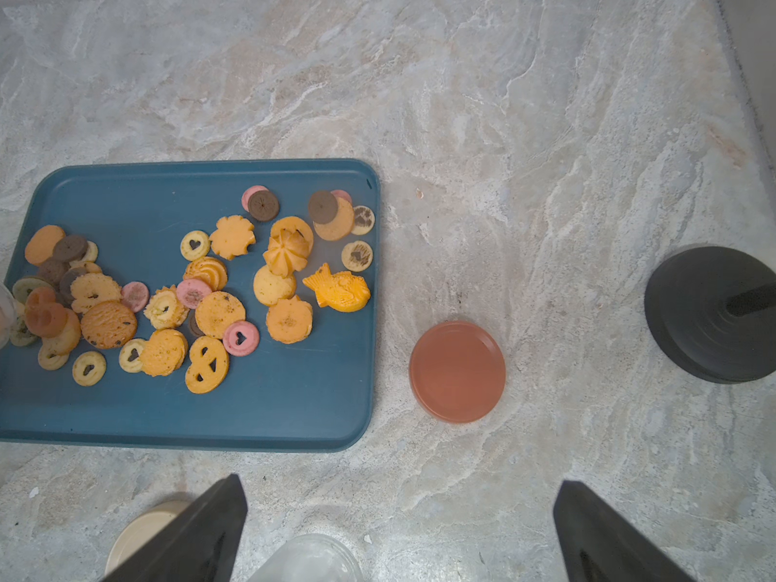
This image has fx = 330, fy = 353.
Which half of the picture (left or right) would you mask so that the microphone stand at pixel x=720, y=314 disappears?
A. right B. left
A
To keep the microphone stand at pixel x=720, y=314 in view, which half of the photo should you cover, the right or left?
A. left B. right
A
